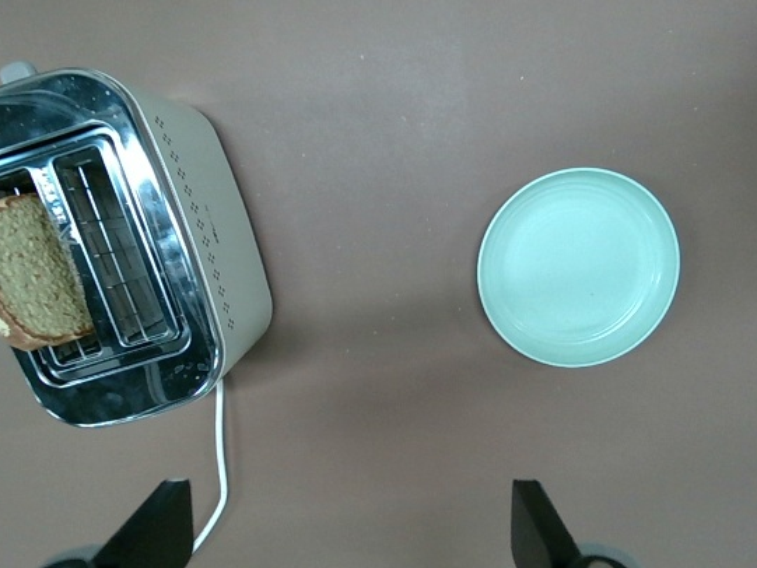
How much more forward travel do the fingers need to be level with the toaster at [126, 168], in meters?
Estimated 0.214 m.
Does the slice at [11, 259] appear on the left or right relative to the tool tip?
My answer: left.
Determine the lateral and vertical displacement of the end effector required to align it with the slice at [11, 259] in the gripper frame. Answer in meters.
The in-plane displacement from the gripper axis to the slice at [11, 259] amounts to 0.239 m to the left and 0.063 m up.
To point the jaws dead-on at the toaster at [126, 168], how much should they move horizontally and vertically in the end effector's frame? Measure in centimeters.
Move 16.8 cm to the left and 12.4 cm up.
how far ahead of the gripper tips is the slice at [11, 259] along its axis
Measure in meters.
Around 0.197 m forward.
